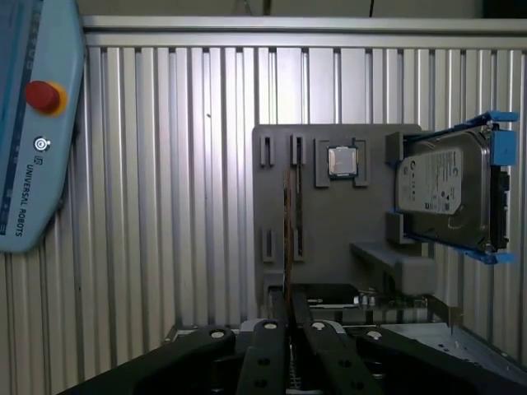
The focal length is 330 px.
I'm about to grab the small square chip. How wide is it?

Maybe 3.3 centimeters.

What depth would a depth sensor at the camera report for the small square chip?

That's 37.7 centimeters.

